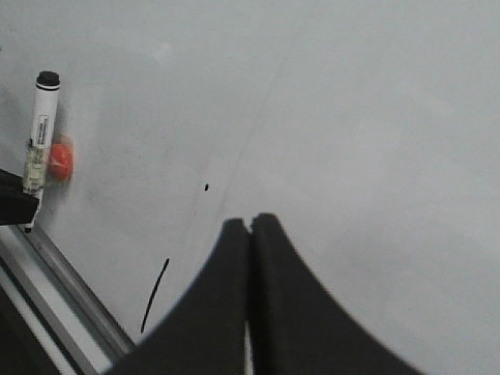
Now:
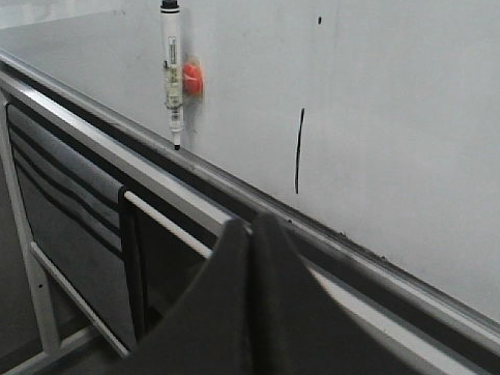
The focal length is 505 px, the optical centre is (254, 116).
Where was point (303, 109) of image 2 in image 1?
[168, 259]
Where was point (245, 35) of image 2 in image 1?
[127, 153]
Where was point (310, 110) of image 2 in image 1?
[174, 264]
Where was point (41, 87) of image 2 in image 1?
out of view
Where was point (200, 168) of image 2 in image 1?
[47, 251]
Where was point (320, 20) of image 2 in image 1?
[207, 187]
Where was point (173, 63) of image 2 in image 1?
[40, 143]
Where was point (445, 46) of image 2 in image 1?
hidden
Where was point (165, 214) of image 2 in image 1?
[2, 268]
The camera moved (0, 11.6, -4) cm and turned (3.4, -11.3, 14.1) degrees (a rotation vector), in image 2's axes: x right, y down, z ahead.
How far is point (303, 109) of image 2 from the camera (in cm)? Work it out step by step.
In image 1: (168, 259)
Lens distortion: small
Without the rotation = (168, 259) rotated by (-3.4, 11.3, -14.1) degrees = (308, 295)
Shift in y = 295 - 109 = 186 px
Pixels from centre = 295 - 116 = 179 px
Depth = (focal length * move down - pixels from centre * move ahead) / shift = (505 * 11.6 - 179 * (-4)) / 186 = (5858 - (-716)) / 186 = 6574 / 186 = 35.3 cm
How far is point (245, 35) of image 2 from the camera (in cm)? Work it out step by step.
In image 1: (127, 153)
Lens distortion: small
Without the rotation = (127, 153) rotated by (-3.4, 11.3, -14.1) degrees = (244, 199)
Shift in y = 199 - 35 = 164 px
Pixels from centre = 199 - 116 = 83 px
Depth = (focal length * move down - pixels from centre * move ahead) / shift = (505 * 11.6 - 83 * (-4)) / 164 = (5858 - (-332)) / 164 = 6190 / 164 = 37.7 cm
